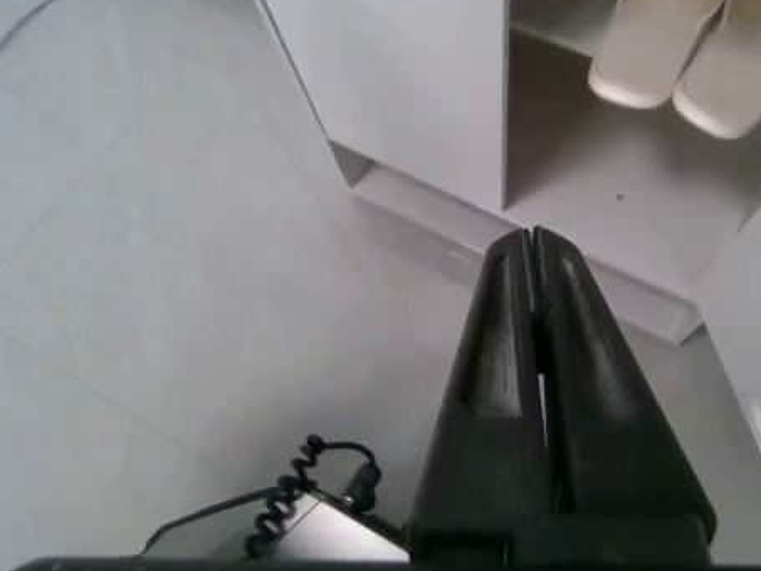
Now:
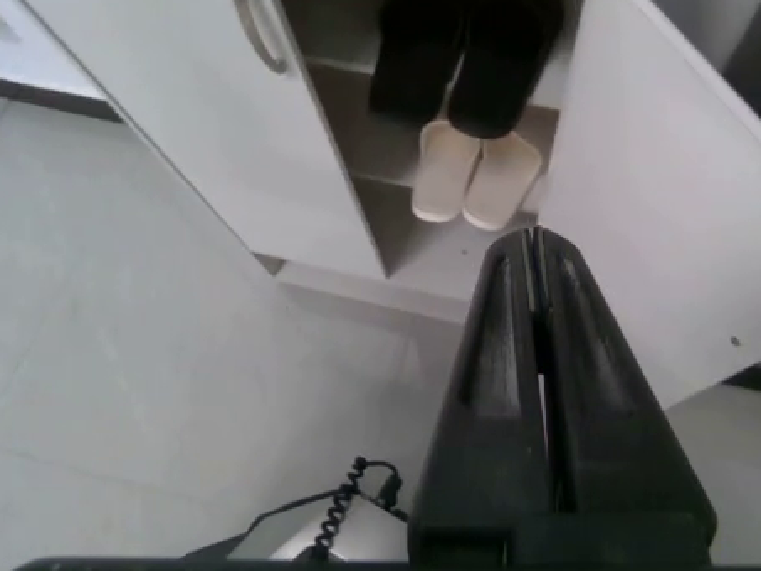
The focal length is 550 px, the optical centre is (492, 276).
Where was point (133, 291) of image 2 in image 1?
[181, 173]
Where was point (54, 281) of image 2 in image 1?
[98, 146]
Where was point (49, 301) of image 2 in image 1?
[87, 167]
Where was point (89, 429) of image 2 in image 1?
[94, 326]
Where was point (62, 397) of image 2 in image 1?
[74, 281]
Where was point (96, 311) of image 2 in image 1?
[135, 188]
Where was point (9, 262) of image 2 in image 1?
[56, 117]
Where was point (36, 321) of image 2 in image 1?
[67, 188]
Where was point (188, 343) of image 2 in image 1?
[230, 247]
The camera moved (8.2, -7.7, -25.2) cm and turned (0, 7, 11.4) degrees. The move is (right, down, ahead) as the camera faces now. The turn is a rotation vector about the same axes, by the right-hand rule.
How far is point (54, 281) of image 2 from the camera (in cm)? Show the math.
Match in image 1: (98, 146)
Lens distortion: small
With the camera's turn undone = (98, 146) rotated by (0, -7, -11.4) degrees = (-35, 228)
Shift in x = -35 - 54 = -89 px
Pixels from centre = -35 - 492 = -527 px
Depth = (focal length × move right - pixels from centre × move ahead) / shift = (550 × 8.2 - (-527) × (-25.2)) / (-89) = (4510 - 13280.4) / (-89) = -8770.4 / (-89) = 98.5 cm
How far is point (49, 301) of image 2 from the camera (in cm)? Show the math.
Match in image 1: (87, 167)
Lens distortion: small
With the camera's turn undone = (87, 167) rotated by (0, -7, -11.4) degrees = (-43, 253)
Shift in x = -43 - 49 = -92 px
Pixels from centre = -43 - 492 = -535 px
Depth = (focal length × move right - pixels from centre × move ahead) / shift = (550 × 8.2 - (-535) × (-25.2)) / (-92) = (4510 - 13482) / (-92) = -8972 / (-92) = 97.5 cm
